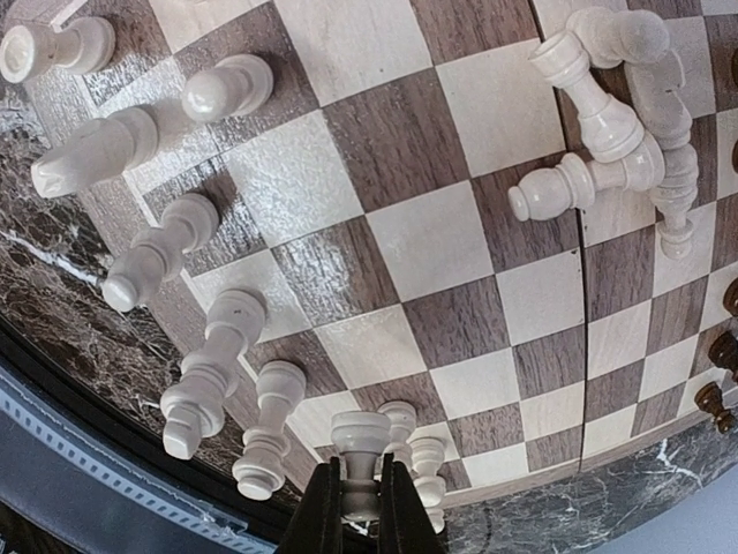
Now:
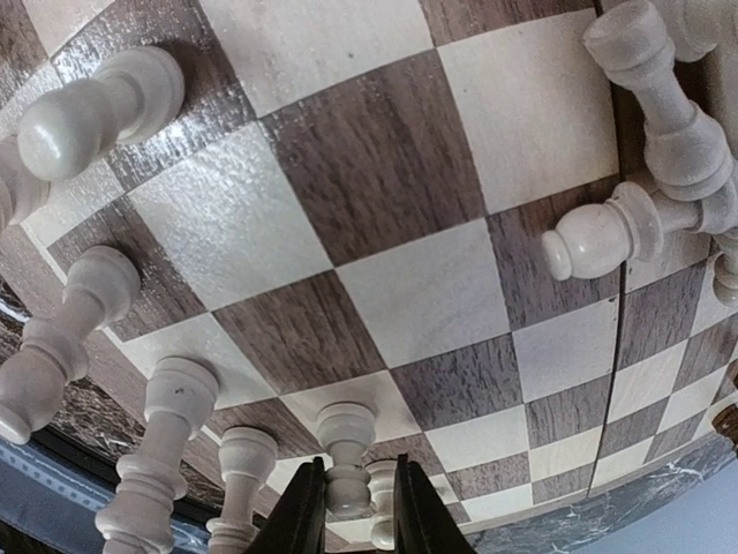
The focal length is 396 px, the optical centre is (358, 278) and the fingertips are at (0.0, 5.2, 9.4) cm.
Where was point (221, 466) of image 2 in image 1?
[258, 395]
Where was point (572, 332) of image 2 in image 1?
[544, 279]
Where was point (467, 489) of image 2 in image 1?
[467, 444]
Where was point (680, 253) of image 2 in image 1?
[629, 217]
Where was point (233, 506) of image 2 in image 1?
[268, 419]
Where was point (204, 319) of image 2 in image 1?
[264, 255]
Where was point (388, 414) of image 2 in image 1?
[399, 350]
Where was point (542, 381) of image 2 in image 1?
[524, 325]
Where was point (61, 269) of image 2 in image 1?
[152, 213]
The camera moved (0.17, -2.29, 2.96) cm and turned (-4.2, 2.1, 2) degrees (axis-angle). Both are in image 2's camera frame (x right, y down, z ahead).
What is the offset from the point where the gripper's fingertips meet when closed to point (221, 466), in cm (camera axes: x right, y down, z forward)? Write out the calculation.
In image 1: (258, 395)
Lens distortion: too large to triangulate
Depth ≈ 9.9 cm
Right of the camera ≈ -3.9 cm
Down from the camera ≈ 5.4 cm
From the fingertips = (right, down, depth) - fingertips = (-3.9, 5.4, 9.9) - (0.0, 5.2, 9.4) = (-3.9, 0.2, 0.5) cm
If I closed now, would that point be between the fingertips? maybe
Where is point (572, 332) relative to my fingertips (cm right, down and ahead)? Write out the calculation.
In image 1: (544, 279)
Lens distortion: noticeable, but triangulation still works here
Corrected for the turn = (544, 279) rotated by (4.2, -2.1, -2) degrees = (527, 244)
Parallax in y = 244 - 332 = -88 px
Pixels from centre = 244 - 278 = -34 px
Depth = (focal length · move down - pixels from centre · move ahead) / parallax = (396 · (-2.29) - (-34) · 2.96) / (-88) = (-906.84 - (-100.64)) / (-88) = -806.2 / (-88) = 9.2 cm
Right of the camera ≈ 5.6 cm
Down from the camera ≈ 1.4 cm
From the fingertips = (right, down, depth) - fingertips = (5.6, 1.4, 9.2) - (0.0, 5.2, 9.4) = (5.6, -3.8, -0.2) cm
If I closed now, would that point be between the fingertips? no
